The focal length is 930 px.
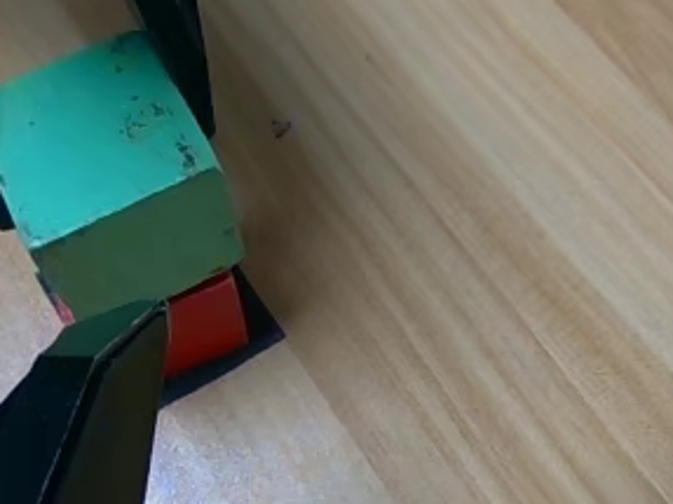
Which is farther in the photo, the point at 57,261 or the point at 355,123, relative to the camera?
the point at 355,123

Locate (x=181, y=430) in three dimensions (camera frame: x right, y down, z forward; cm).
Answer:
(-4.0, 4.6, 24.1)

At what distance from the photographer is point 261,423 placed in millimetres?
242

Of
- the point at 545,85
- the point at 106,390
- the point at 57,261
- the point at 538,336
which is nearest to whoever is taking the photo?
the point at 106,390

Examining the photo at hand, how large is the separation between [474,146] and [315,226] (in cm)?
5.6

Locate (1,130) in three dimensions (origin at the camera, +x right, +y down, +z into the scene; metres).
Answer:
(-0.067, -0.024, 0.187)

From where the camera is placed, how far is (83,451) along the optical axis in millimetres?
93

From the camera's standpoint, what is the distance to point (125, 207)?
17.8 cm

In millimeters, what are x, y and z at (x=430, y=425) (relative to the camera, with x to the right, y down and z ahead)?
(25, 45, 241)

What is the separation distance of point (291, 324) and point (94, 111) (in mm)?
90

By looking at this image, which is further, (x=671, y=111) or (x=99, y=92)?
(x=671, y=111)

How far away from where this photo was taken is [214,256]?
20.4cm

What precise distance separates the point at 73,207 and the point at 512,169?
0.478 ft

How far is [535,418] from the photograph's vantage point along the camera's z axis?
241 mm

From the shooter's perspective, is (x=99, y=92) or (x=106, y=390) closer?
(x=106, y=390)

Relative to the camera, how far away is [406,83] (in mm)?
296

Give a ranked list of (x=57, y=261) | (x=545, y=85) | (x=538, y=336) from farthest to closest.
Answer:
(x=545, y=85) > (x=538, y=336) > (x=57, y=261)

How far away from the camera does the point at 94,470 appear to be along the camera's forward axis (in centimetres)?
9.7

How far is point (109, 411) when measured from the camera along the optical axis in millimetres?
102

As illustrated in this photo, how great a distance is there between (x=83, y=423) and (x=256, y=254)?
0.17 meters

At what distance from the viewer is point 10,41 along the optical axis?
0.999ft

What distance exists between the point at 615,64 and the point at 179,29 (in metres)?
0.16
